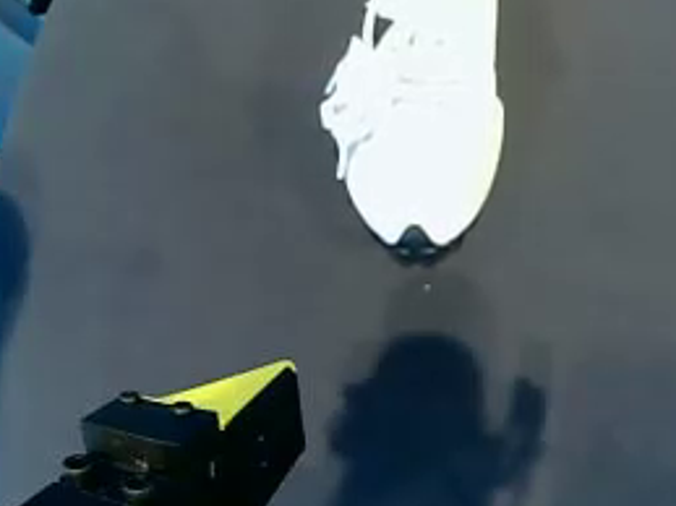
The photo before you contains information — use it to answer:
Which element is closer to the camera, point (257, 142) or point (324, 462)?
point (324, 462)

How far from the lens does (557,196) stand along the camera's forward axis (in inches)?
13.58

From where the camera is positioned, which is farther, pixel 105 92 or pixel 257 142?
pixel 105 92

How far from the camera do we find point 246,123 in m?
0.39

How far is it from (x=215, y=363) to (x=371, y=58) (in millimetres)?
230

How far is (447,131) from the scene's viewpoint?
30.3cm

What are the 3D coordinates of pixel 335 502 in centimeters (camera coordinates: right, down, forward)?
(-1.1, 17.1, 35.5)

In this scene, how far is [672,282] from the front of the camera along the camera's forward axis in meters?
0.32

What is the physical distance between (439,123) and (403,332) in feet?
0.45

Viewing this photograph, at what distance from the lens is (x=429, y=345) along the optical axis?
13.88 inches

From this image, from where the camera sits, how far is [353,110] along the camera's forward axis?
1.066ft

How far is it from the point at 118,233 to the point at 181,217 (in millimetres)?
57

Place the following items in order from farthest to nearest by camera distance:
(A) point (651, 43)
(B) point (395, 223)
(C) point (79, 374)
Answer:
(C) point (79, 374) > (A) point (651, 43) > (B) point (395, 223)

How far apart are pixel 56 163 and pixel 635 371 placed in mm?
474

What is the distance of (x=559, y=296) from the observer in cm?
33.9

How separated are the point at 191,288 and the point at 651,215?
1.071 feet

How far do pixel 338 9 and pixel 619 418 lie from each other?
0.36 meters

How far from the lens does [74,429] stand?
0.40 m

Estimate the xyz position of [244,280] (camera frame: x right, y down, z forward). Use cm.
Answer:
(-6.6, 2.0, 38.1)

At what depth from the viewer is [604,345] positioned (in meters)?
0.33

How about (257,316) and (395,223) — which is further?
(257,316)

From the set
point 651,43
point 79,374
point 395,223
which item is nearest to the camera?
point 395,223

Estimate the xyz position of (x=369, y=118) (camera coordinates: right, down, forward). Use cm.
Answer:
(1.7, -7.8, 31.7)
